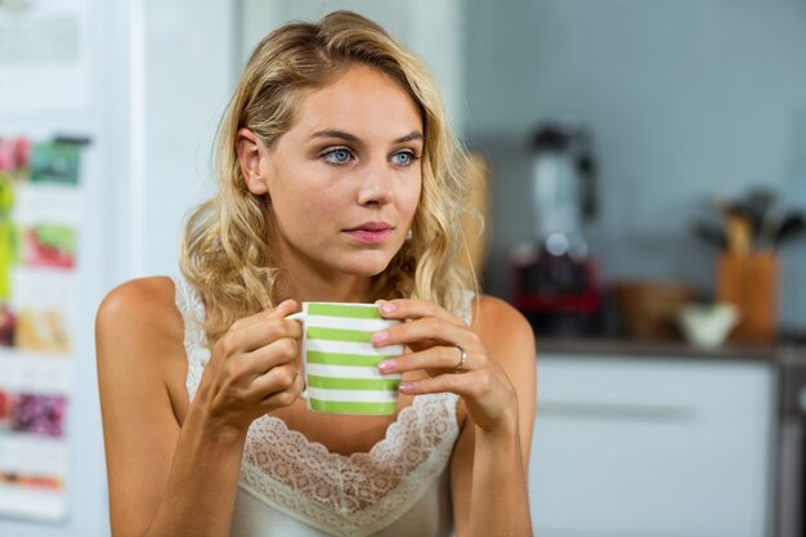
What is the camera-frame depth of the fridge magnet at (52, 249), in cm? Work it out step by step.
Edge pixels: (23, 247), (76, 247)
True span parallel to the image plane ≈ 10.5 cm
Span in the image = 76 - 23 = 53 px
Focal length ≈ 1050 px
Distance = focal length · true span / span in the image = 1050 · 10.5 / 53 = 208.0 cm
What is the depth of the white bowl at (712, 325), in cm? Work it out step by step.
Edge pixels: (676, 320), (739, 320)
True span parallel to the image plane ≈ 17.8 cm
Span in the image = 739 - 676 = 63 px
Distance = focal length · true span / span in the image = 1050 · 17.8 / 63 = 296.7 cm
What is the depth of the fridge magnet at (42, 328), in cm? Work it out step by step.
Edge pixels: (14, 332), (69, 333)
True span parallel to the image plane ≈ 10.9 cm
Span in the image = √((69 - 14)² + (333 - 332)²) = 55 px
Distance = focal length · true span / span in the image = 1050 · 10.9 / 55 = 208.1 cm
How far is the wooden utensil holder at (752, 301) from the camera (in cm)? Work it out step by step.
Edge pixels: (752, 251), (752, 343)
True span parallel to the image plane ≈ 27.9 cm
Span in the image = 343 - 251 = 92 px
Distance = focal length · true span / span in the image = 1050 · 27.9 / 92 = 318.4 cm
